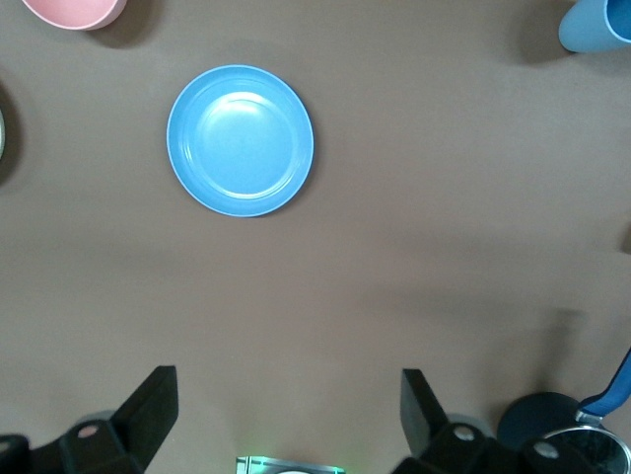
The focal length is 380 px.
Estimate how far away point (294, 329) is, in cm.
60.0
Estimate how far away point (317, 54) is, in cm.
49.8
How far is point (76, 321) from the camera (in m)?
0.613
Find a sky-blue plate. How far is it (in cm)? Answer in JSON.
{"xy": [239, 141], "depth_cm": 52.5}
